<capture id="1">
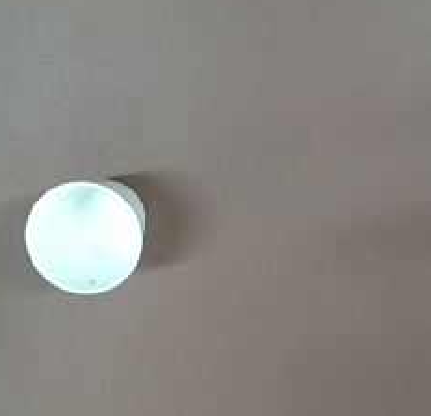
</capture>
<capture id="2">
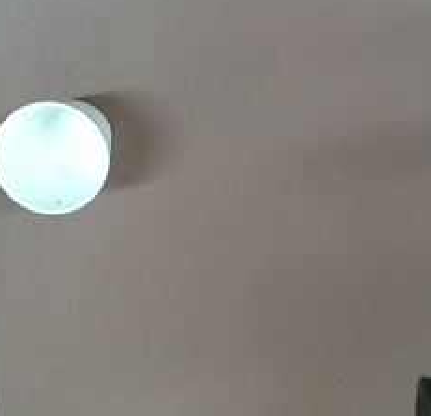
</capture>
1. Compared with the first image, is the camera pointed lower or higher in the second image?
lower
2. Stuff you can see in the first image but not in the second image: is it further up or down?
up
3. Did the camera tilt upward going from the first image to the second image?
no
